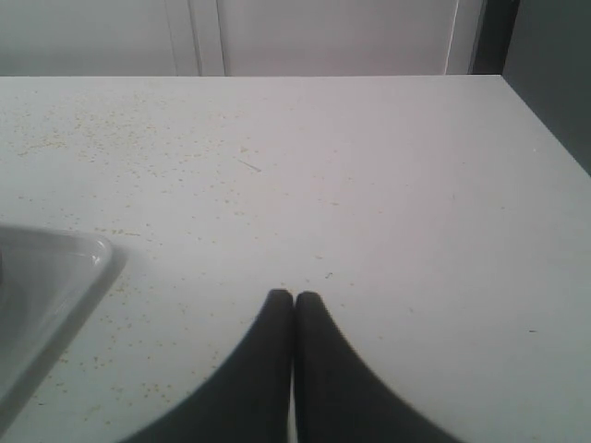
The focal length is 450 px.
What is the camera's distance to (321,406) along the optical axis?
68 millimetres

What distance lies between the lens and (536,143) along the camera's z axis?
1.638 ft

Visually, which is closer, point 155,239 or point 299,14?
point 155,239

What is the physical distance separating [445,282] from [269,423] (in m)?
0.302

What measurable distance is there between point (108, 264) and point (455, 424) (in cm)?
27.4

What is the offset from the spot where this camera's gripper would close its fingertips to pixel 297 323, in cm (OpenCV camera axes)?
(0.1, -0.6, -2.3)

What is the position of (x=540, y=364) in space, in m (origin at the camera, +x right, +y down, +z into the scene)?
(0.151, 0.101, 0.282)

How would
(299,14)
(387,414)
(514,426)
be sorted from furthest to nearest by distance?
1. (299,14)
2. (514,426)
3. (387,414)

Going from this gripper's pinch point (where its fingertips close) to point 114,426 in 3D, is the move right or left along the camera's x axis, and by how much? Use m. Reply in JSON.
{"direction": "left", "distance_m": 0.102}

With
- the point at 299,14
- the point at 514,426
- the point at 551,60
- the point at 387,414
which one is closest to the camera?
the point at 387,414

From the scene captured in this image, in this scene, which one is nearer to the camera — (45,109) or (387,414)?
(387,414)

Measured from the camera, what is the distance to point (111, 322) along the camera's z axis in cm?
32.2

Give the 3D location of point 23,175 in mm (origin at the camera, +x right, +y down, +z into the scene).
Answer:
(-285, -26, 485)

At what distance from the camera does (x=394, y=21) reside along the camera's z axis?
717mm

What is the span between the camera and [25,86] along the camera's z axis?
69.6cm

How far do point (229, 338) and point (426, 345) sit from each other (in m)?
0.129

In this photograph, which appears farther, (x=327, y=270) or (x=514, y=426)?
(x=327, y=270)

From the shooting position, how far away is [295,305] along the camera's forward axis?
0.109m

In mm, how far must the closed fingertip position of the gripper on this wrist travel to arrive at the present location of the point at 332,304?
213

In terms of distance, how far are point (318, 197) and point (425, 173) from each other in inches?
4.53

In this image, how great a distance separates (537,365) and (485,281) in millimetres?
71

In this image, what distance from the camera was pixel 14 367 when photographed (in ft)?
0.958

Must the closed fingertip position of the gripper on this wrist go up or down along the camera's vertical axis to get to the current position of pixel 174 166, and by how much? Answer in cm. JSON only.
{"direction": "up", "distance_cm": 6.8}

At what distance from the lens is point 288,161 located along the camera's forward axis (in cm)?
48.8

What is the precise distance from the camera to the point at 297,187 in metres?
0.447

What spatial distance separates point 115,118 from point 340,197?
333 mm

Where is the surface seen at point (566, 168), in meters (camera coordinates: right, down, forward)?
(0.272, -0.032, 0.459)
